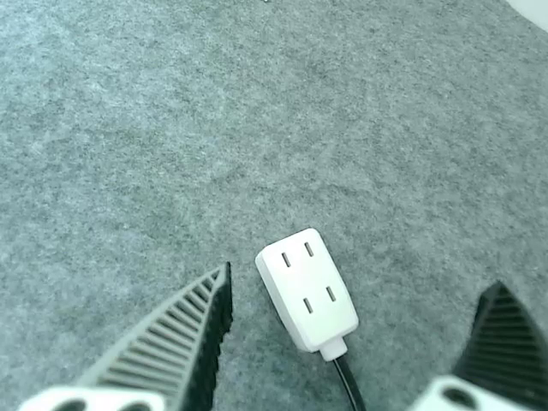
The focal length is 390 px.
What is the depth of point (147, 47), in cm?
17.0
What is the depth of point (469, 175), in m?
0.19
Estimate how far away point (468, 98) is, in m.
0.21
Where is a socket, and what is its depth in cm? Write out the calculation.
Location: (306, 289)
Opposite edges: (282, 239), (339, 354)
Apparent span = √((339 − 282)² + (354 − 239)²) = 128 px
Physical span ≈ 4.6 cm
Distance = focal length × physical span / apparent span = 390 × 4.6 / 128 = 14.0 cm
